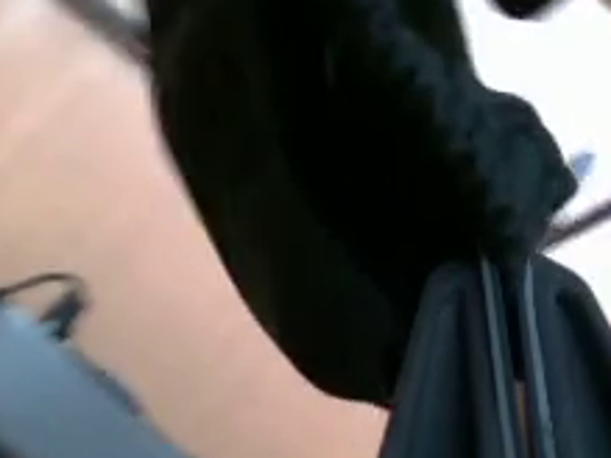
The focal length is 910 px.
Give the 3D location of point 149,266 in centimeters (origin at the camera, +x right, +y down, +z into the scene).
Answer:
(-18.7, 4.9, 114.3)

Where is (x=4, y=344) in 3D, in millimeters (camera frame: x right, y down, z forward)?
(-270, 108, 857)

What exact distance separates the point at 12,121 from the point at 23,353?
39.5cm

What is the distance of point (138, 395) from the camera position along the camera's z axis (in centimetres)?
111.2

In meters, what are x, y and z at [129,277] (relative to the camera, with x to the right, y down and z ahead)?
(-0.209, 0.062, 1.137)

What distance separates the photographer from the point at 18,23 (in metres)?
1.184

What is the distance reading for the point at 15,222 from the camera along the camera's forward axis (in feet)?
3.715

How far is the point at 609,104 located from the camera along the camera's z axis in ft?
4.147

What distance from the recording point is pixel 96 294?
1.128 m

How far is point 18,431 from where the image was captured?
33.19 inches

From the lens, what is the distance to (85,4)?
1193 mm

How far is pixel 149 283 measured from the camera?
1139 mm

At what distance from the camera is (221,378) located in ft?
3.692
